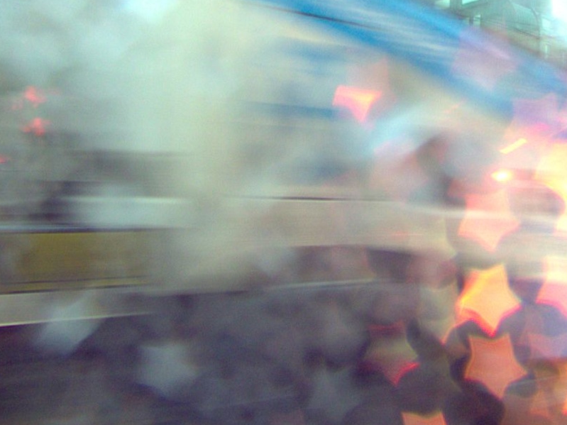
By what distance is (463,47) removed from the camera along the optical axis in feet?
6.29

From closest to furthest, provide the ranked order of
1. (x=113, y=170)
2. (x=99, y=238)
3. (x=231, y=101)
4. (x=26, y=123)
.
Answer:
(x=231, y=101), (x=113, y=170), (x=99, y=238), (x=26, y=123)

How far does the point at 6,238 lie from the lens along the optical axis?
1.87 m

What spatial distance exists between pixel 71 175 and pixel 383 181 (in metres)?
0.79

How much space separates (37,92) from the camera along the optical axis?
6.81 feet

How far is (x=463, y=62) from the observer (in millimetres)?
1928

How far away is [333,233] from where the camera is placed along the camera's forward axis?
5.43 feet

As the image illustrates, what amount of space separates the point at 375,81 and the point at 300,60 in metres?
0.24

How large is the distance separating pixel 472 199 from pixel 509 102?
30 cm

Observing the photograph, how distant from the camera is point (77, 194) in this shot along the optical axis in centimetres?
166

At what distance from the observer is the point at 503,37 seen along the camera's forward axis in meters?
2.03

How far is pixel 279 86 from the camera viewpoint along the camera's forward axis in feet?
4.65

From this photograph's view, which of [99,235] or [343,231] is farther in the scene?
[99,235]

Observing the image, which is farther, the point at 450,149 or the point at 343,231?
the point at 450,149

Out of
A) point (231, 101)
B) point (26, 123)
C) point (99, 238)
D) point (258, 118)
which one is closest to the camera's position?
point (231, 101)

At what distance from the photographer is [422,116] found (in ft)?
5.95

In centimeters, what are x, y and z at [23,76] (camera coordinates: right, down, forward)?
(-79, -40, 205)

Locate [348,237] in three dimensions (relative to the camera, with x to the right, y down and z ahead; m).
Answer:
(0.15, 0.06, 1.68)

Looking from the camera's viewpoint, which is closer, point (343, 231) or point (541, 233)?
point (343, 231)

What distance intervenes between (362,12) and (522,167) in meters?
0.79

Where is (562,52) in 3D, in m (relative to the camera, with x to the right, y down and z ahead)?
(0.84, -0.47, 2.19)

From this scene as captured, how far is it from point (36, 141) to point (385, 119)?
1.03 m

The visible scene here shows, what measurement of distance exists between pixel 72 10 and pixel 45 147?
500 millimetres
